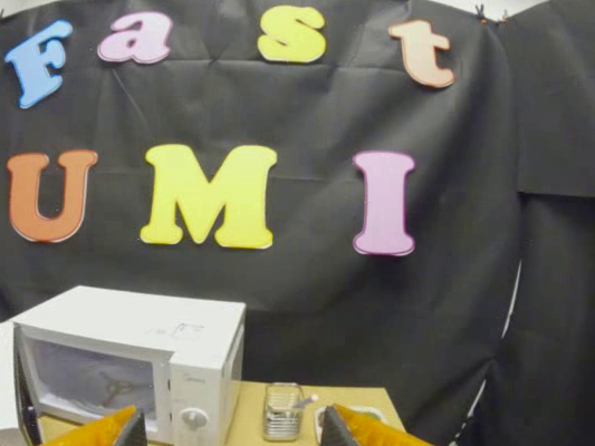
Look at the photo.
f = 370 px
1. Tell me the distance from the camera to point <30, 345>. Use mm.
It's 484 mm away.
2. Please tell me the depth of point <219, 244> as seen from the camera. Use mm.
Around 928 mm.
3. In three-dimensional space, how far apart are point <147, 394> and point <147, 354> in mm?
My estimate is 233 mm.
4. In three-dimensional space, how far apart are point <131, 79> and point <346, 145> in mm?
649 mm or so.
5. Less than 300 mm between the lens and point <147, 394>?
no
6. If I'm looking through this camera, how far away is point <147, 354> in mm?
It's about 467 mm away.
7. What's the as-the-crow-flies distance from point <30, 345> to point <346, 291> in mm?
Around 762 mm.
